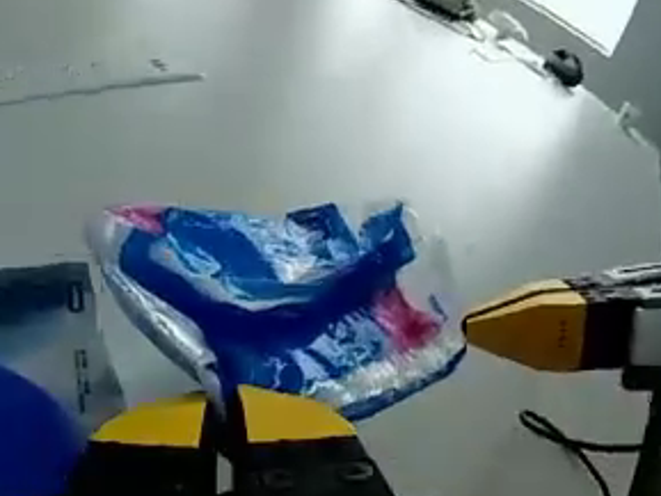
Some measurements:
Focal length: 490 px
does the white table seen at column 234, row 24 sit closer to the lens than the crumpled blue-and-white plastic bag seen at column 280, row 286 does
no

Work out which of the white power strip seen at column 56, row 83 and point column 309, row 140 is closer to the camera. Reply in plain English.
Out of the white power strip seen at column 56, row 83 and point column 309, row 140, closest to the camera is the white power strip seen at column 56, row 83.

How much is the distance from the crumpled blue-and-white plastic bag seen at column 280, row 286 to point column 81, row 53? Reply in plain English.
Between the crumpled blue-and-white plastic bag seen at column 280, row 286 and point column 81, row 53, the distance is 416 mm.

Find the distance between the white power strip seen at column 56, row 83 and the white table seen at column 234, row 24. Reply in plain English.
Straight-line distance, the white power strip seen at column 56, row 83 to the white table seen at column 234, row 24: 336 mm.

Depth reading at point column 458, row 469? Reply in plain English.
The estimated depth of point column 458, row 469 from the camera is 265 mm.

Quick one: point column 584, row 229 nearer the lens than point column 545, row 257?
no

Looking at this photo, what's the depth of point column 241, row 227? Reply in plain English.
Point column 241, row 227 has a depth from the camera of 158 mm.

